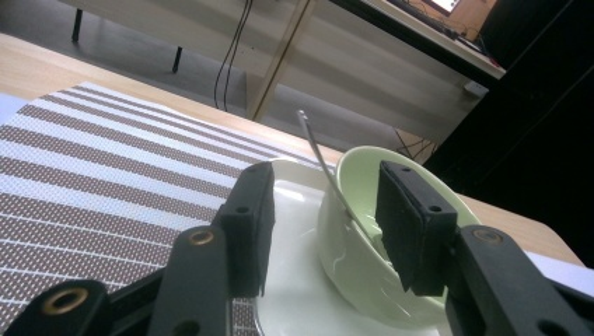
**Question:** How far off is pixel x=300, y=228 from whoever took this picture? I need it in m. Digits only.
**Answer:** 0.223

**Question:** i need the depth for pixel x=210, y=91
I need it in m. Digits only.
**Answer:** 1.535

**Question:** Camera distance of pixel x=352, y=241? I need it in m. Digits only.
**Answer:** 0.152

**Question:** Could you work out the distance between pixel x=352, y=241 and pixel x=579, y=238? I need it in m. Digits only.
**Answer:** 1.370

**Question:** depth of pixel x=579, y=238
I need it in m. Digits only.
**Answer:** 1.078

